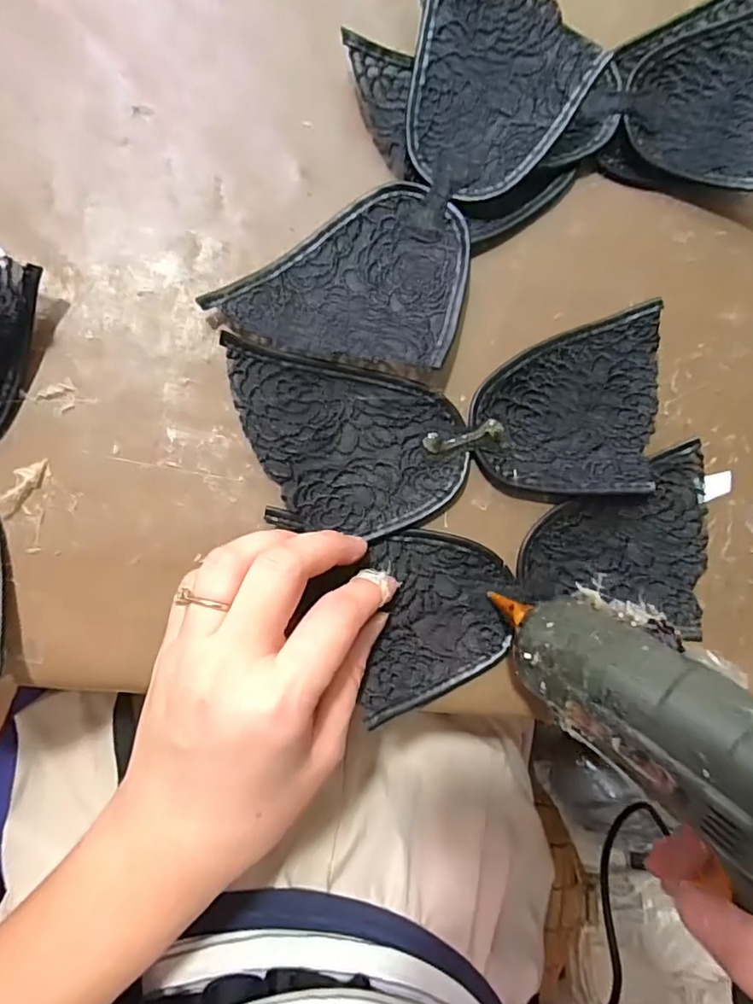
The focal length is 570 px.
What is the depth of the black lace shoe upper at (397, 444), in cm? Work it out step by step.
Edges: (244, 432), (657, 401)
Real size: about 19.5 cm
Apparent size = sqrt((657 - 244)^2 + (432 - 401)^2) = 414 px
Distance = focal length * real size / apparent size = 570 * 19.5 / 414 = 26.8 cm
